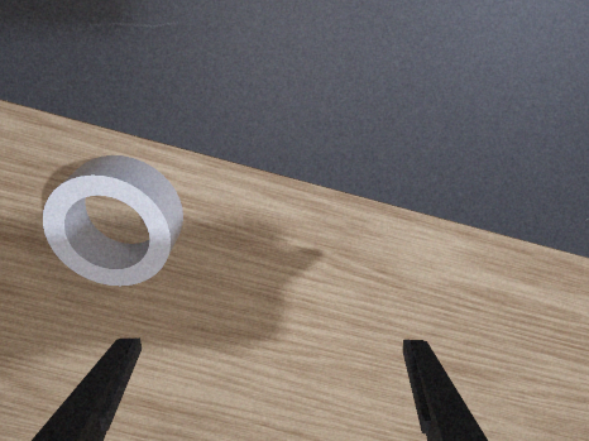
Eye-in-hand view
<question>The roll of tape at x=95, y=245, relative to the gripper: left side or right side?</question>
<answer>Left, as far as I can tell.</answer>
<question>Along the gripper's axis, how far is the roll of tape at x=95, y=245 ahead of the jaws? (Unit: centimetres)</question>
<answer>6.1 cm or so.</answer>
<question>find the forward offset of the surface at x=52, y=408 from the fingertips along the gripper's axis
(Unit: centimetres)</question>
<answer>Estimated 7.3 cm.</answer>
